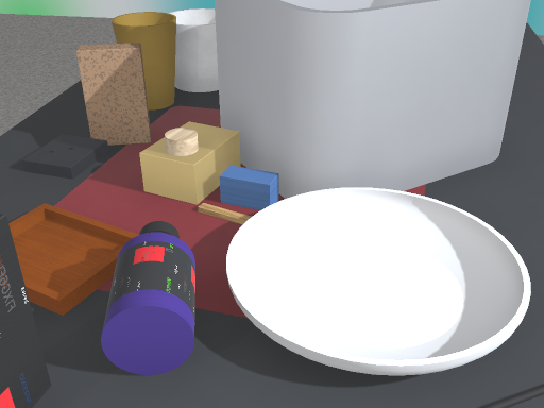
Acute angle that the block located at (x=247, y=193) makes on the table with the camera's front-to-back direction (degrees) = 69
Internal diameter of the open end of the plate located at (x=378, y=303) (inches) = 8
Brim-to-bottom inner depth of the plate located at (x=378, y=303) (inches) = 1
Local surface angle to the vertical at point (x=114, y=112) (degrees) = 0
